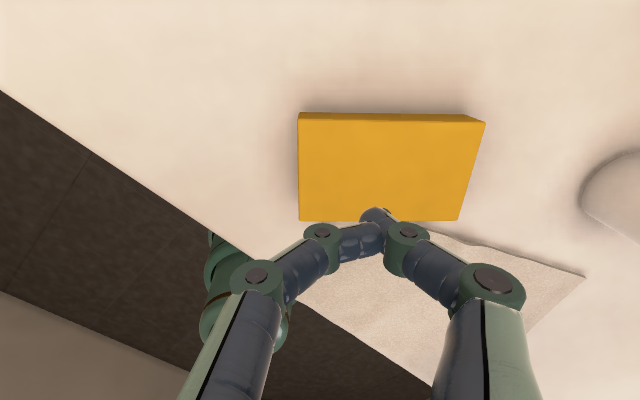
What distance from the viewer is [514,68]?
198mm

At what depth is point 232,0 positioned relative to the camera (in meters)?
0.174

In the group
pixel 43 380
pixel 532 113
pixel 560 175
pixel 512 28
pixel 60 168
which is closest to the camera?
pixel 512 28

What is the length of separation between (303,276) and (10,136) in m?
1.586

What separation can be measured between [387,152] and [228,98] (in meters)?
0.123

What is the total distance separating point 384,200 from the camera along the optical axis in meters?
0.212

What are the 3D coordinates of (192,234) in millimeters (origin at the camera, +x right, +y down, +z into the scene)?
(-614, 166, 1321)

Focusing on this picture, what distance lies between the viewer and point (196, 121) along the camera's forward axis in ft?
0.687

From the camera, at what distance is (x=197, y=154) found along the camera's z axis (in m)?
0.222

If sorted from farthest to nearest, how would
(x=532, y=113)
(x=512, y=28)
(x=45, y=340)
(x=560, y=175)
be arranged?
(x=45, y=340) > (x=560, y=175) > (x=532, y=113) > (x=512, y=28)

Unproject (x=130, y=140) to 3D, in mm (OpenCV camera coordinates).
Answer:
(-148, -47, 215)

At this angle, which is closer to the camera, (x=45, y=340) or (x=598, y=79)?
(x=598, y=79)

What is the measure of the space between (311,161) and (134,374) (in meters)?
2.120

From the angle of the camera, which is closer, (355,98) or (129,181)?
(355,98)

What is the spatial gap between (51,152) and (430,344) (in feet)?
4.865

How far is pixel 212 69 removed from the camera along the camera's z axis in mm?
192

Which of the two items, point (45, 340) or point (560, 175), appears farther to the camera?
point (45, 340)

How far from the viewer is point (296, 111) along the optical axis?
0.208 metres

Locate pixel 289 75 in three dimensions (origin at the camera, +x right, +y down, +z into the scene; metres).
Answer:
(-0.022, -0.089, 0.196)

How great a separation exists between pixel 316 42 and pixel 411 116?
84 mm

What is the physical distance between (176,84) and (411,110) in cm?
17.4

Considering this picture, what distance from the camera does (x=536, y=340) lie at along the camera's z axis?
0.361 meters

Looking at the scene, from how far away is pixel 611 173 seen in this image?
8.94 inches
